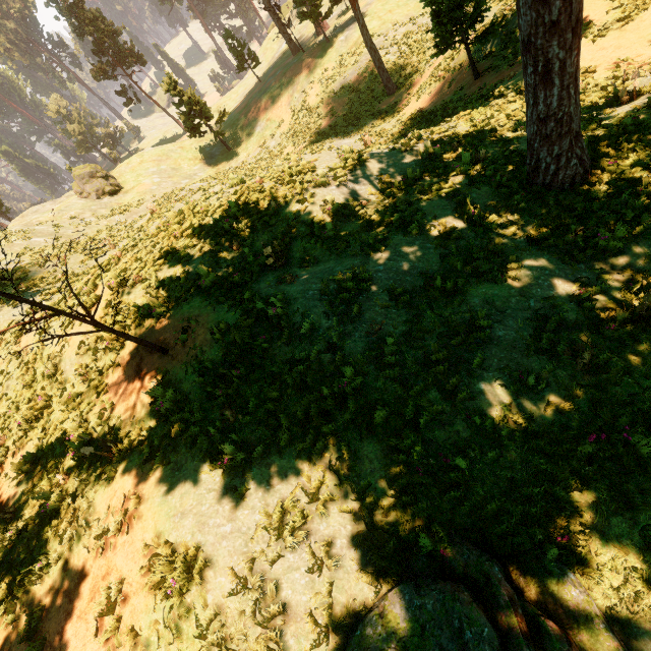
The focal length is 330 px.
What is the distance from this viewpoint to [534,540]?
4523 mm

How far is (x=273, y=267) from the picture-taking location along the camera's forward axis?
866cm

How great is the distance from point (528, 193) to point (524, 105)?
6167 millimetres

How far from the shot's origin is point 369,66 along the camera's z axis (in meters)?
28.9

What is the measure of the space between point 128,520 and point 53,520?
7.46 ft

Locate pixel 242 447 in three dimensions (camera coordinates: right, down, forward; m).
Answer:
(-1.57, 2.30, 6.16)

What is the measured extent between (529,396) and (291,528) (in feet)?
14.8

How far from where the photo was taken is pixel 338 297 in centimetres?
703

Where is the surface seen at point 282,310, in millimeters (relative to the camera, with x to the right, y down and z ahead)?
(-907, -310, 6832)

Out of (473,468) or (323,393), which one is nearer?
(473,468)

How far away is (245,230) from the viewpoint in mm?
10023

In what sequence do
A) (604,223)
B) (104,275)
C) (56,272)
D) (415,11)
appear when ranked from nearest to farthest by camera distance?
(604,223) → (104,275) → (56,272) → (415,11)

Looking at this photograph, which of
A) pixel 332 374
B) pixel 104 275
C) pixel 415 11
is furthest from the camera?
pixel 415 11

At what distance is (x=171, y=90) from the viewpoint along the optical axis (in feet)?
105

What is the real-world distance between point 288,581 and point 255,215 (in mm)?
9108

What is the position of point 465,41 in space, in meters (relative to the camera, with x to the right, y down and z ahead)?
(6.64, -13.50, 15.45)

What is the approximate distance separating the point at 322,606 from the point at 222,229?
9552 millimetres

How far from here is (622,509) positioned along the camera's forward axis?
4.42 meters

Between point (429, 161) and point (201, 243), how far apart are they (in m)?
7.95

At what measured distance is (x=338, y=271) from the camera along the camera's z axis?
7.61m

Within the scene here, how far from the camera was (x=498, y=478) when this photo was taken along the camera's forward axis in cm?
502

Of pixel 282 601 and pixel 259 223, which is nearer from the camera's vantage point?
pixel 282 601

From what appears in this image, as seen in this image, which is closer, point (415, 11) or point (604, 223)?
point (604, 223)
